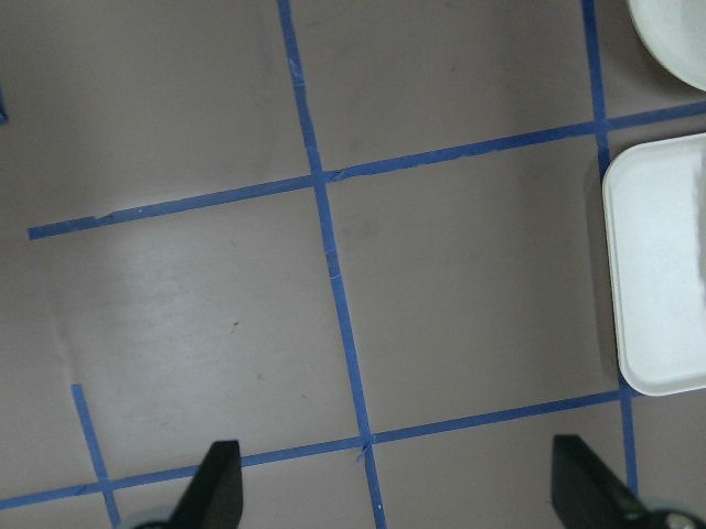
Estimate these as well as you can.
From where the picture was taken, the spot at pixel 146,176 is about 423 millimetres away.
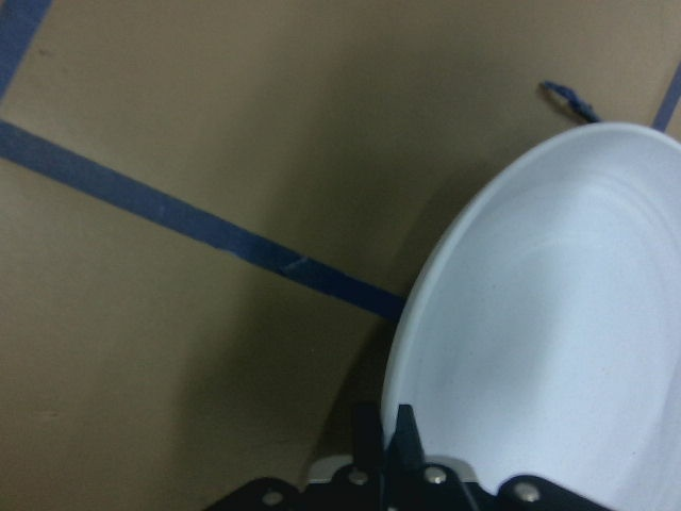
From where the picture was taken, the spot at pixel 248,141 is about 157 millimetres away.
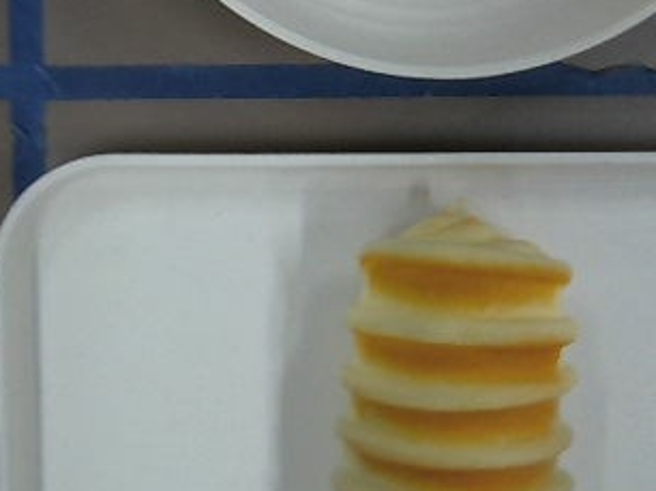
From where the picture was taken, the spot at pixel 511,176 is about 296 millimetres away.
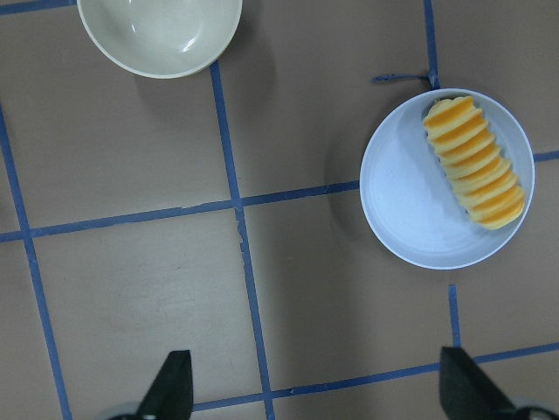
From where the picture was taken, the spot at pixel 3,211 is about 451 millimetres away.
